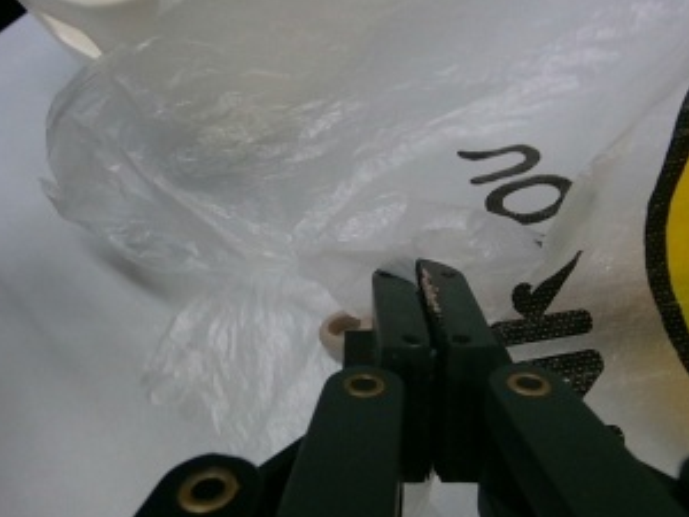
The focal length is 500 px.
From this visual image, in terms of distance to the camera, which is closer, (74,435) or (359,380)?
(359,380)

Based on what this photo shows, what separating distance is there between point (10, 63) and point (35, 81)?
0.180 ft

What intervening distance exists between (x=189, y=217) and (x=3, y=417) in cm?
11.9

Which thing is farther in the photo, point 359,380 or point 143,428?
point 143,428

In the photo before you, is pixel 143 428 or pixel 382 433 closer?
pixel 382 433

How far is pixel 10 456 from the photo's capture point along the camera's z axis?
0.21 meters

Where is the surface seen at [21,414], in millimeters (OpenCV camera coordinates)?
(-140, 68, 221)

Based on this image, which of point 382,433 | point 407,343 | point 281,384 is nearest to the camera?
point 382,433

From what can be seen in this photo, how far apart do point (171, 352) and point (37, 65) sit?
31.8cm

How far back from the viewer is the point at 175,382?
0.674ft

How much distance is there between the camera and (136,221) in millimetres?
231

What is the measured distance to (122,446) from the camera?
0.648 ft

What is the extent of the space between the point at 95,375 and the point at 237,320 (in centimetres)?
6.9

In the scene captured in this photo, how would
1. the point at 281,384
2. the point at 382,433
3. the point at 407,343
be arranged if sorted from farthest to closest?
the point at 281,384 > the point at 407,343 > the point at 382,433

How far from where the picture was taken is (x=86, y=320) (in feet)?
0.79

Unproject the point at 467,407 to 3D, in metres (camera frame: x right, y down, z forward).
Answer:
(0.019, 0.023, 0.075)

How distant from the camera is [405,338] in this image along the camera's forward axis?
0.263ft

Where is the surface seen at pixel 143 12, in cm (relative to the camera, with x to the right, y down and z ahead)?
(-7.8, -9.6, 19.6)

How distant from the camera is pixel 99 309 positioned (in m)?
0.24

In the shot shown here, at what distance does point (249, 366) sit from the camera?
0.20 m

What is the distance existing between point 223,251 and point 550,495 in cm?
19.6

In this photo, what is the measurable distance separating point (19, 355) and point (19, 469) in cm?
5.8

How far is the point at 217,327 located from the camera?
0.696 ft
